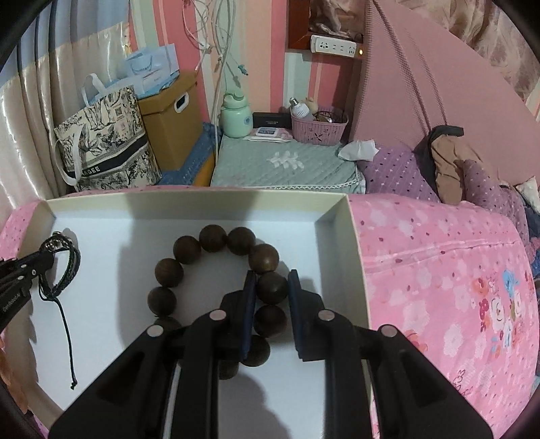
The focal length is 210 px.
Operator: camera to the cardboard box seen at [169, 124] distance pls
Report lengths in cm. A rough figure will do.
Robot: 50
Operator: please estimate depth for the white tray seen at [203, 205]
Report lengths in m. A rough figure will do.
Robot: 0.14
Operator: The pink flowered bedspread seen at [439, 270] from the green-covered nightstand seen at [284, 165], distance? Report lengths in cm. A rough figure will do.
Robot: 55
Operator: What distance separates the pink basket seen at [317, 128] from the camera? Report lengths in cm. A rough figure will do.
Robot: 63
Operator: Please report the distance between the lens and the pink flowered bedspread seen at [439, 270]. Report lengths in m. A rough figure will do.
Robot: 0.13
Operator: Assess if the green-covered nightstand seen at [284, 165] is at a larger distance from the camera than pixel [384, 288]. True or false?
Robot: true
